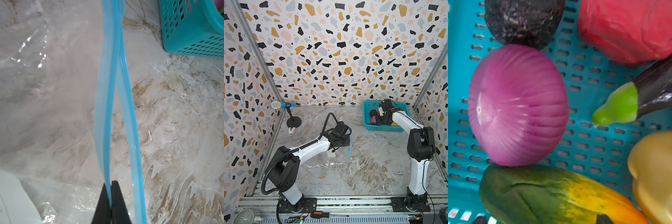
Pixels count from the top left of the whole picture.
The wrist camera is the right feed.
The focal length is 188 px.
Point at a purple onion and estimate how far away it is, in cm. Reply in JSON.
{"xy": [519, 106], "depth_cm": 10.9}
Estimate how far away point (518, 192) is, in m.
0.118
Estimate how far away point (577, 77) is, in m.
0.169
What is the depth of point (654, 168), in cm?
12.1
